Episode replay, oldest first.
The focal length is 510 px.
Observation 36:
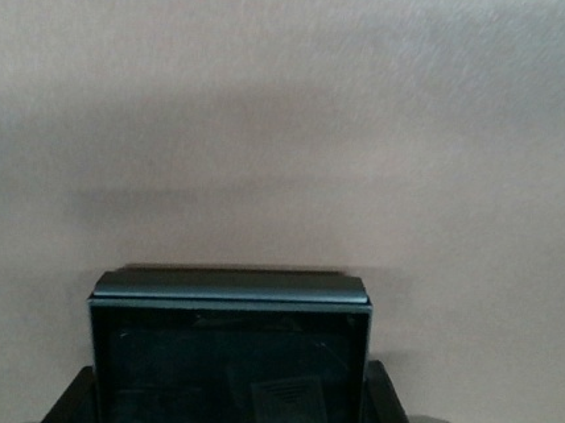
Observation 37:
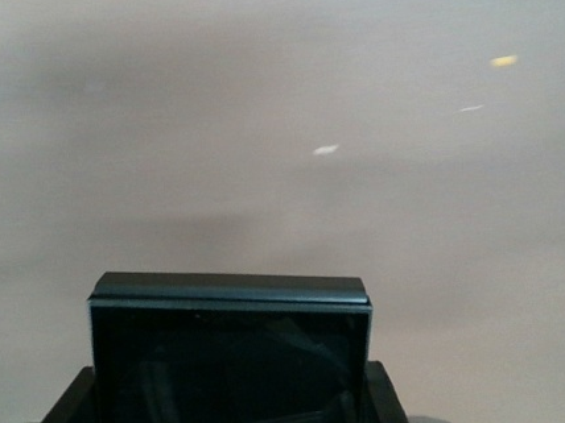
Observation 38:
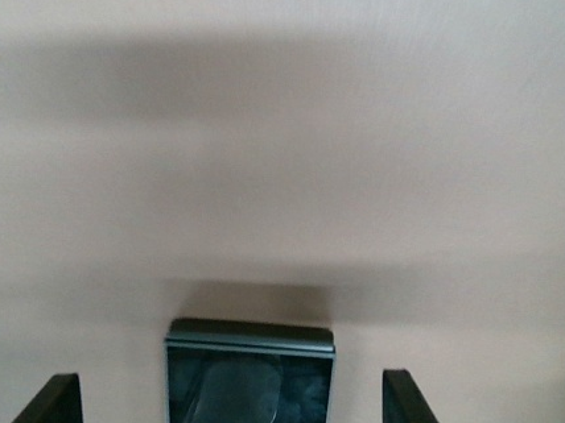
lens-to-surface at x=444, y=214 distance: 20.4 cm
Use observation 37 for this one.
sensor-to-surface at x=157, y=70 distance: 19.8 cm
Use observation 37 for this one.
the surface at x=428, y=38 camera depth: 19.8 cm
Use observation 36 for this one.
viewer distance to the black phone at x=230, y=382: 13.3 cm
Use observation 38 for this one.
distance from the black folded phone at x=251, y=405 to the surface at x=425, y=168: 12.3 cm
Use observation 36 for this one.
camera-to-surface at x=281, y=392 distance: 13.4 cm
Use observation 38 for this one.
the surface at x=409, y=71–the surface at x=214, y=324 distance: 13.0 cm
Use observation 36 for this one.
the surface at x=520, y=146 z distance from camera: 13.6 cm
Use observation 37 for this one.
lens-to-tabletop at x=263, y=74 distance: 20.0 cm
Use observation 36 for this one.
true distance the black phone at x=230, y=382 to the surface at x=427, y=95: 9.0 cm
